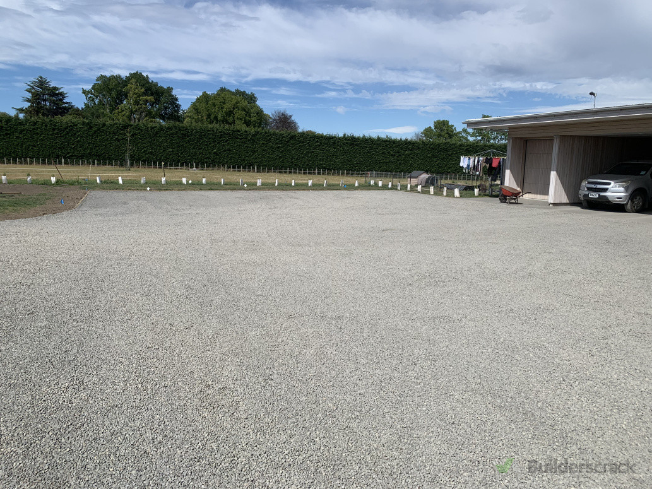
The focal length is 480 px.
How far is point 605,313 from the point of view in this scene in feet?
19.0

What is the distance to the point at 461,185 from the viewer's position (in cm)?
2794

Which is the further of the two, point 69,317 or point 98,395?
point 69,317

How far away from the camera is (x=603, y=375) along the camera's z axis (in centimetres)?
415

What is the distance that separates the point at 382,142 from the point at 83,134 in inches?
915

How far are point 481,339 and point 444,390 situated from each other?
1277 mm

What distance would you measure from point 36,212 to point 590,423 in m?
15.3

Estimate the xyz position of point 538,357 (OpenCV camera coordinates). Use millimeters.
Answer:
(1985, 1054, 4488)

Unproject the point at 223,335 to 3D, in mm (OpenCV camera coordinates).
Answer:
(-1057, 934, 4941)

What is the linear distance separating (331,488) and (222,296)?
388cm

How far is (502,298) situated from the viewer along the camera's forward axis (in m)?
6.37

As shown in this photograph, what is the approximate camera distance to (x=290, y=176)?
125ft

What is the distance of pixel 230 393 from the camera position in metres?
3.75

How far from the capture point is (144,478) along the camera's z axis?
2781 mm

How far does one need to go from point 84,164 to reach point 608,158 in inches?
1325

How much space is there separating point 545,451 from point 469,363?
129 cm

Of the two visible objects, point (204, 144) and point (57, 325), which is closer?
point (57, 325)

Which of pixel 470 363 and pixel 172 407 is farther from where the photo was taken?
pixel 470 363

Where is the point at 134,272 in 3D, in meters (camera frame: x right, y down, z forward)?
(-2.95, 0.43, 7.40)

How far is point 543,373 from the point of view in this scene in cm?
416

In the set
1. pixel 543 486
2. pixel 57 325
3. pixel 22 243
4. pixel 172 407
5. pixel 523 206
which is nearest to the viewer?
pixel 543 486

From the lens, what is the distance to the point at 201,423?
3.34 meters

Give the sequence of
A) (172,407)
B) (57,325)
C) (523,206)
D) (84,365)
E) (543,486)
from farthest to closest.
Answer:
(523,206) → (57,325) → (84,365) → (172,407) → (543,486)
